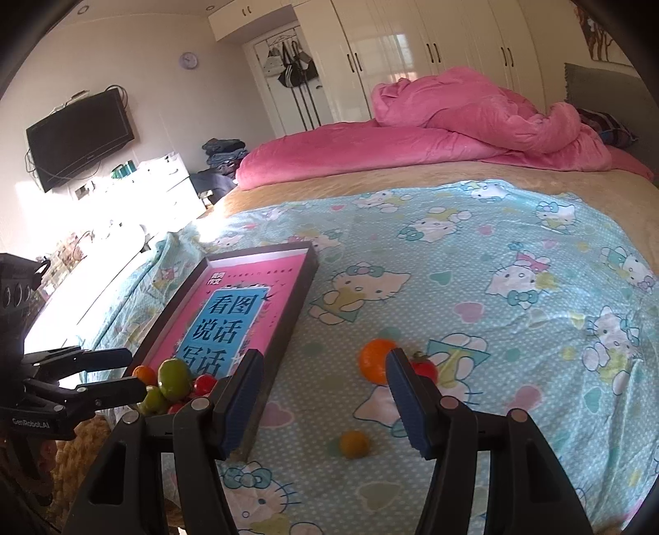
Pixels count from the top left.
### At what distance from the camera does point (413, 90) appear, in metres? Reply in plain English.
I'd say 0.637 m.

### At what distance from the camera does point (479, 293) appear, in metres? Reply in plain English.
I'd say 0.248 m.

### At what distance from the camera does point (347, 376) appear, in metres? Reply in plain English.
I'd say 0.227 m.

### At what distance from the camera does point (167, 189) appear, in metres? Reply in plain English.
I'd say 1.237 m.

### At what distance from the camera does point (304, 84) appear, in metres? Reply in plain English.
I'd say 2.363 m.

### At what distance from the camera does point (505, 224) appear, in metres? Reply in plain English.
I'd say 0.317 m.

### the camera and point (359, 168) less than 0.29 m apart?
nope

